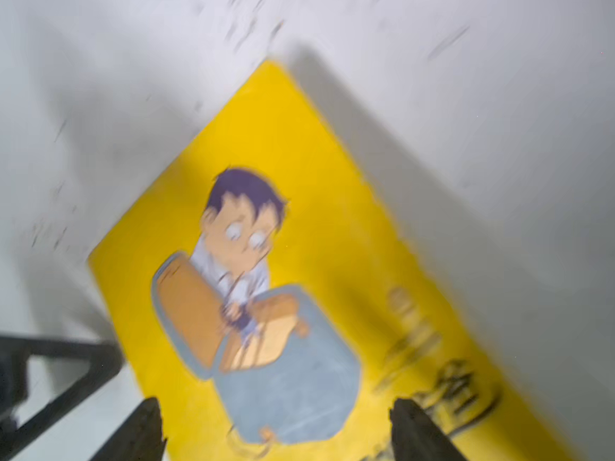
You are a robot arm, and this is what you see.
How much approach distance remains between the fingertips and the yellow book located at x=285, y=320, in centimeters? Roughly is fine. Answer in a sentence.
Depth-wise, along the approach, the yellow book located at x=285, y=320 lies in front of the fingers by 5 cm.

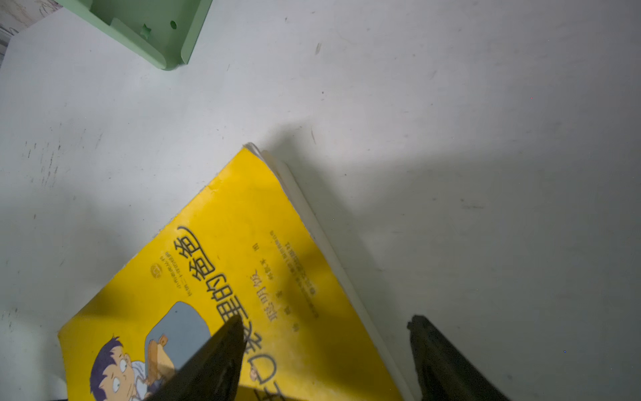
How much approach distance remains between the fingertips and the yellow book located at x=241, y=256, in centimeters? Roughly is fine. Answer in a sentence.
Depth-wise, along the approach, the yellow book located at x=241, y=256 lies in front of the fingers by 3 cm.

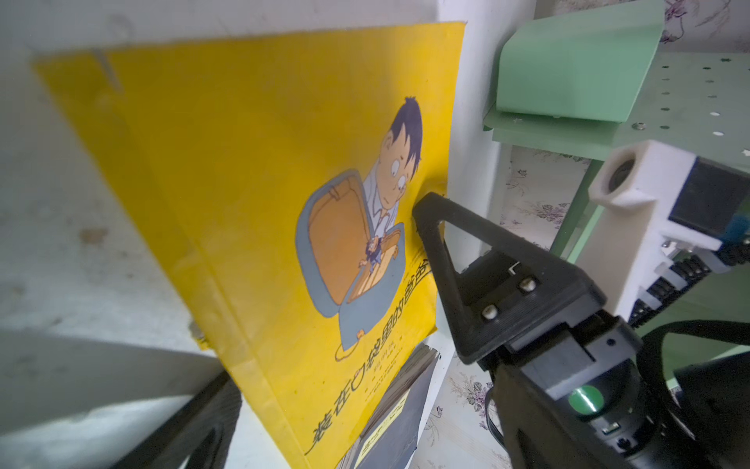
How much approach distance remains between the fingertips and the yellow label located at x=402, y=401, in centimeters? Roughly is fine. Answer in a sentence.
Depth-wise, along the approach, the yellow label located at x=402, y=401 lies in front of the fingers by 11 cm.

